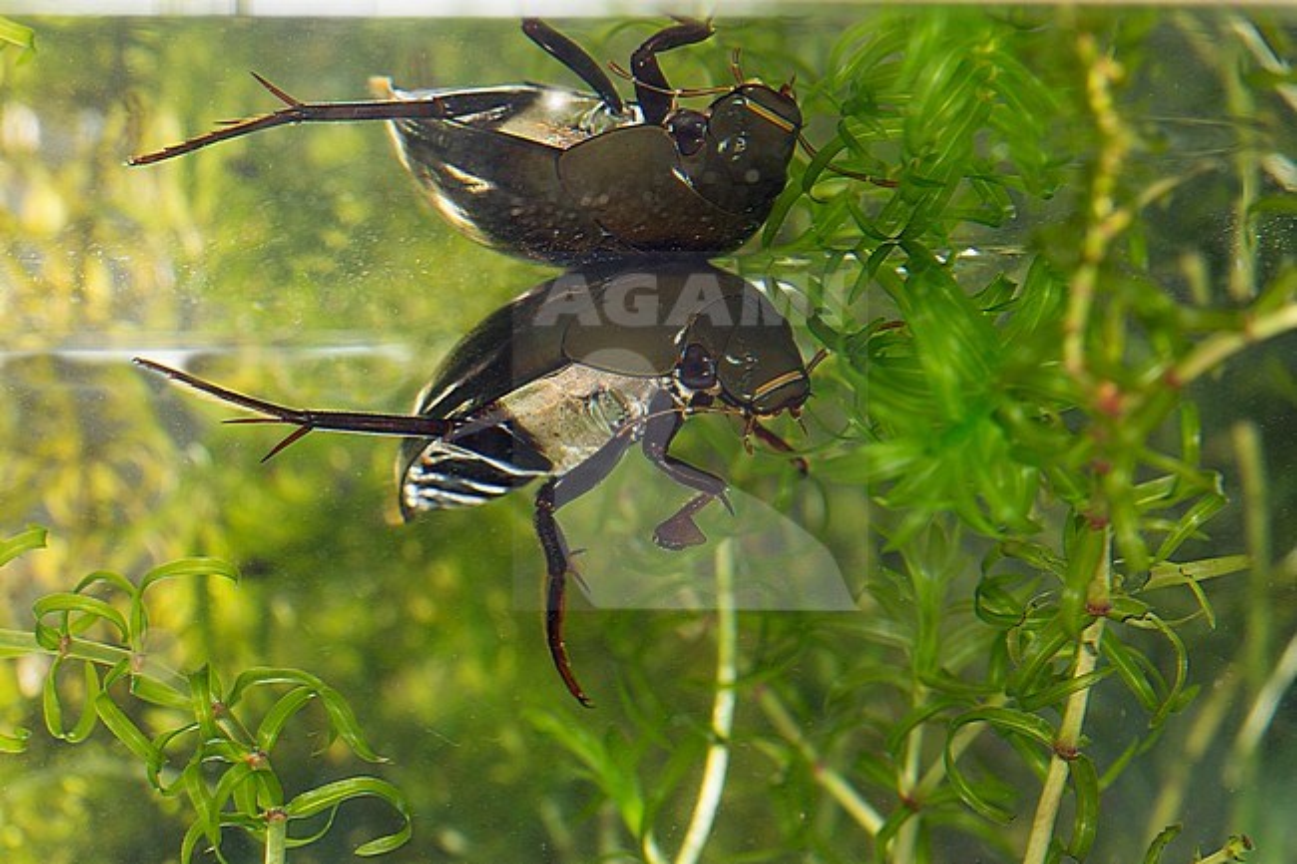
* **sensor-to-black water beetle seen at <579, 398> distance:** 17.1 cm.
